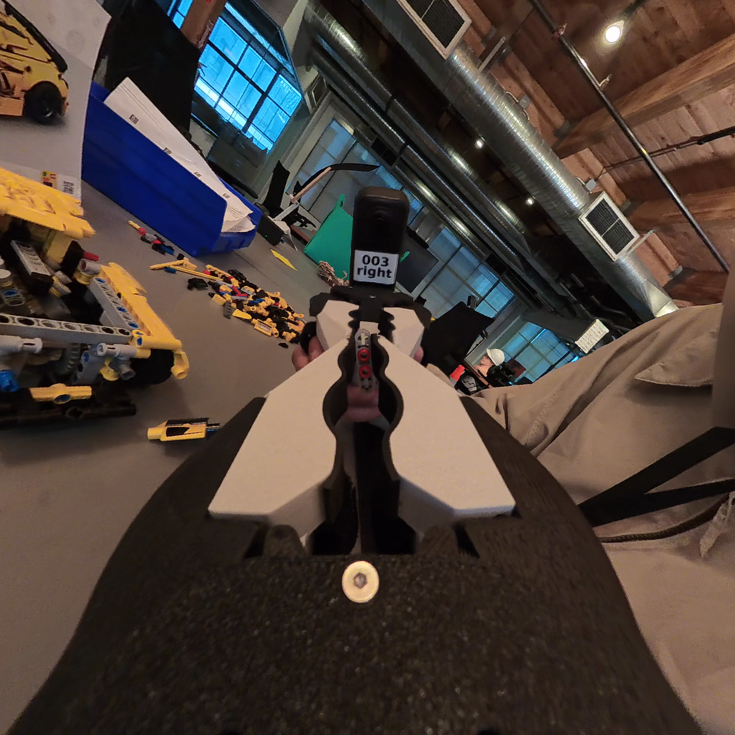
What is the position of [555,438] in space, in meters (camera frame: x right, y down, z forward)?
(0.216, 0.081, 0.355)

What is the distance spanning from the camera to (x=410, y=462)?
0.245ft

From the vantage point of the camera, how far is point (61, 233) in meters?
0.188

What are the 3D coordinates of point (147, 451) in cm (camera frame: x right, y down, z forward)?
(-13.3, 5.1, 18.7)

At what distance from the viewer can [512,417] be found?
40.0cm

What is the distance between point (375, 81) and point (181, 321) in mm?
5669

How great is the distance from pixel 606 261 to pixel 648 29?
75.28 inches

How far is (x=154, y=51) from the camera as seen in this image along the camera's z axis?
1055 millimetres

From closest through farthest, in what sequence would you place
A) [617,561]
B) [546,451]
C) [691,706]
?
1. [691,706]
2. [617,561]
3. [546,451]

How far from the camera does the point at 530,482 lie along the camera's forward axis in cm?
7.0

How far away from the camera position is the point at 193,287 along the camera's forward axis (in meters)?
0.394

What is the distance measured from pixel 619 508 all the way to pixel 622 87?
4.131 metres

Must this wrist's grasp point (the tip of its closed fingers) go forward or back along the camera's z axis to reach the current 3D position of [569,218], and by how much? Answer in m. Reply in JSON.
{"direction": "forward", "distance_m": 3.269}

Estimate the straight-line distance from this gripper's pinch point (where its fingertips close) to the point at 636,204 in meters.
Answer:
5.071

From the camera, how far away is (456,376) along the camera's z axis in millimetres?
2207

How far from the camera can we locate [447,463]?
0.245ft

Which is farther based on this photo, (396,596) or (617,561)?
(617,561)

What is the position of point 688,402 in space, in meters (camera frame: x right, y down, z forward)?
(0.286, 0.031, 0.275)

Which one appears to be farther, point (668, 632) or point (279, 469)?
point (668, 632)

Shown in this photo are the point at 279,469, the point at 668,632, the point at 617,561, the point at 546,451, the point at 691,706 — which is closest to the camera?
the point at 279,469

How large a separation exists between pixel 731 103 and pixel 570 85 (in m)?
1.313

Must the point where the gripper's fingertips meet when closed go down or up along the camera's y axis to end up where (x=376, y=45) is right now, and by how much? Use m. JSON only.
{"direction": "up", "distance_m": 4.278}

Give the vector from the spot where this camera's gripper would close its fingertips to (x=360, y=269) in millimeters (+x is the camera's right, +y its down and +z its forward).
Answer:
(-7, -75, 129)

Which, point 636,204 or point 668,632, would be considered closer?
point 668,632

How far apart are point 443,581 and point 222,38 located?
7414 millimetres

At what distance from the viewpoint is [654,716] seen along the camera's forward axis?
0.127 ft

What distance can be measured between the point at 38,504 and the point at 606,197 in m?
4.341
